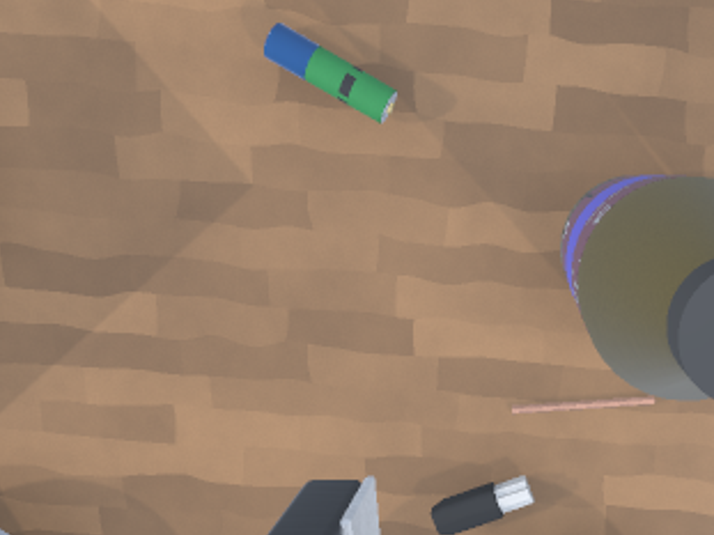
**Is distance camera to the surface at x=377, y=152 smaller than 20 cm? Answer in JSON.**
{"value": false}

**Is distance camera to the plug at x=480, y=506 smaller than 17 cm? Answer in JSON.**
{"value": false}

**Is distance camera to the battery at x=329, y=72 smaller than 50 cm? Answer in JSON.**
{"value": true}

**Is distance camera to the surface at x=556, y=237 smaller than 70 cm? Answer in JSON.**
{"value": true}

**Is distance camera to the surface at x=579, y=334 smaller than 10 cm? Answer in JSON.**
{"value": false}

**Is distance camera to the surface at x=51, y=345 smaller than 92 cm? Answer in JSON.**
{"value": true}

